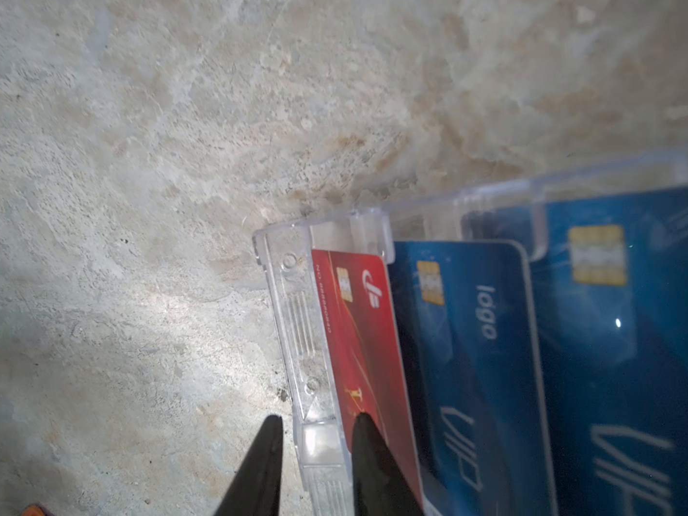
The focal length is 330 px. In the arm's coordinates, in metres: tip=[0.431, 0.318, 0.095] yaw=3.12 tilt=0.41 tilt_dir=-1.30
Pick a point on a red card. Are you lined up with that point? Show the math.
Red card: at (351, 276)
Where the gripper would land: (326, 342)
Gap right in the picture ≈ 0.012 m
Gap up in the picture ≈ 0.040 m
Picture right, in the arm's axes = (cos(yaw), sin(yaw)) = (cos(3.12), sin(3.12)) = (-1.000, 0.022)
Picture up, in the arm's axes = (-sin(yaw), cos(yaw)) = (-0.022, -1.000)
Move = gap right × picture right + gap up × picture up = 0.012 × (-1.000, 0.022) + 0.040 × (-0.022, -1.000) = (-0.013, -0.040) m
New position = tip + move = (0.431, 0.318) + (-0.013, -0.040) = (0.418, 0.278) m
Length of the move = √((-0.013)² + (-0.040)²) = 0.042 m
Lined up (within 0.02 m)? 0.042 ≥ 0.02, so no
